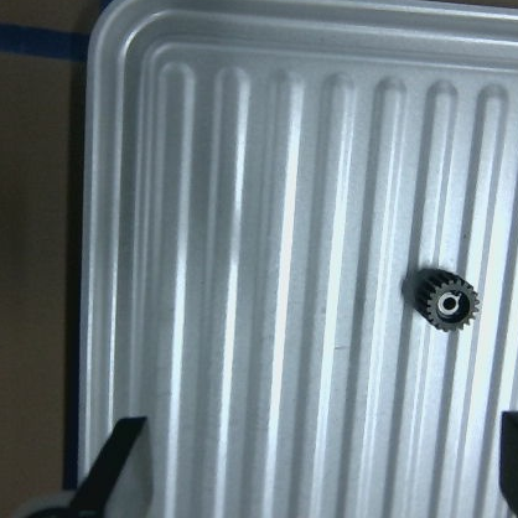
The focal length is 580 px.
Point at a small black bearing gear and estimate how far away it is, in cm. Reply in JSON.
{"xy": [445, 300], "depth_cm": 22.2}
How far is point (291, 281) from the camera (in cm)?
22.3
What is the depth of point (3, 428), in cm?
22.4
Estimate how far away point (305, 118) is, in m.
0.215
